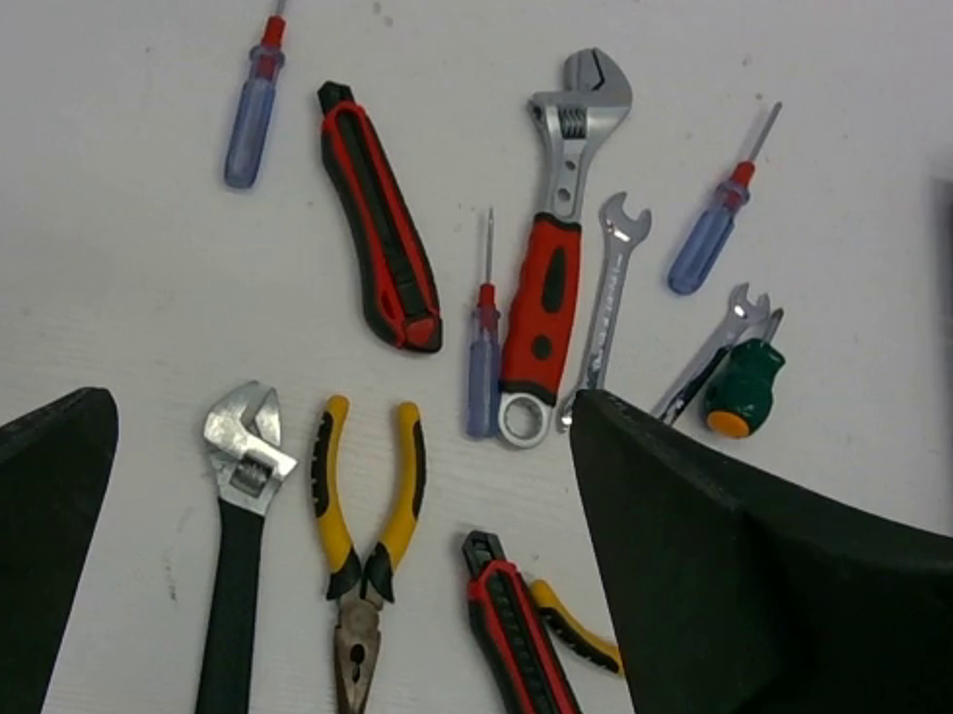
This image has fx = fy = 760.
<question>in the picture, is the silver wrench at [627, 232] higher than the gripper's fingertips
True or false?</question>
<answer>True</answer>
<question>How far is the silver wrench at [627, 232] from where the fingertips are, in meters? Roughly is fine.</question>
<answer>0.35 m</answer>
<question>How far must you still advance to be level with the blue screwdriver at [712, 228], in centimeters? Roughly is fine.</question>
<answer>25 cm</answer>
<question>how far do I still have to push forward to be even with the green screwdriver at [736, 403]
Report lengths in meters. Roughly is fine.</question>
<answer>0.14 m</answer>
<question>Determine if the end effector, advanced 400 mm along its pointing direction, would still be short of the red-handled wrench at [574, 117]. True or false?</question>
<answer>False</answer>
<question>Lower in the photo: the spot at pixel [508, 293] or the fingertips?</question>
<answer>The fingertips</answer>
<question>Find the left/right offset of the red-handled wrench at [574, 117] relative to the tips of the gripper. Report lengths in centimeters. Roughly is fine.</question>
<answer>13 cm to the right</answer>
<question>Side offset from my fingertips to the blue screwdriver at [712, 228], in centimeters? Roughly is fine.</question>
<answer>21 cm to the right</answer>
